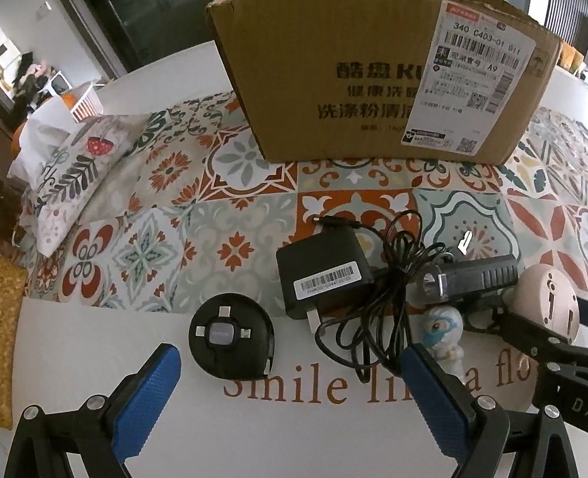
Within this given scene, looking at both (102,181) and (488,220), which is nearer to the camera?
(488,220)

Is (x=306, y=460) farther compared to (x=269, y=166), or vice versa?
(x=269, y=166)

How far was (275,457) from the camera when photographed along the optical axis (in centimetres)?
13.0

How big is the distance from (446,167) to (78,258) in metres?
0.391

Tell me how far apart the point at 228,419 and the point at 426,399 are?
0.130 m

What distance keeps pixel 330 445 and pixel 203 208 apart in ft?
0.688

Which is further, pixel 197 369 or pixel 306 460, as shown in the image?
pixel 197 369

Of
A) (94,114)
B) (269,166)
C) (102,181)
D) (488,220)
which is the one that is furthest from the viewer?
(94,114)

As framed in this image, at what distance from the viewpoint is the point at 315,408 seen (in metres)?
0.143

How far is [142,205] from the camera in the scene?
24.9 centimetres

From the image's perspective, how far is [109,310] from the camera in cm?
20.0

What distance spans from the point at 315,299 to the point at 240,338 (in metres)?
0.049

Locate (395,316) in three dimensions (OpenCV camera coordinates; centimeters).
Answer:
(5.7, 4.2, 13.8)

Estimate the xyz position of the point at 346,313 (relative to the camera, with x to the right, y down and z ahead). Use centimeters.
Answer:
(3.3, 4.6, 16.1)

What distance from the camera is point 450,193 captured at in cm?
19.8

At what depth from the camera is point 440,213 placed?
0.626ft

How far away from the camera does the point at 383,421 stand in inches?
5.18

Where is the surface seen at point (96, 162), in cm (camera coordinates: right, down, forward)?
(-24.2, -10.3, 26.2)

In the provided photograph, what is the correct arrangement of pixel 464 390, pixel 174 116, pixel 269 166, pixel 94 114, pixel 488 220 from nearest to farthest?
1. pixel 464 390
2. pixel 488 220
3. pixel 269 166
4. pixel 174 116
5. pixel 94 114

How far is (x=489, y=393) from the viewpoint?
4.86 inches

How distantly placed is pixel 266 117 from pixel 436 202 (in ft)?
0.480

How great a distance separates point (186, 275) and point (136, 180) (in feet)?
0.505

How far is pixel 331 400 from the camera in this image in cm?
14.4
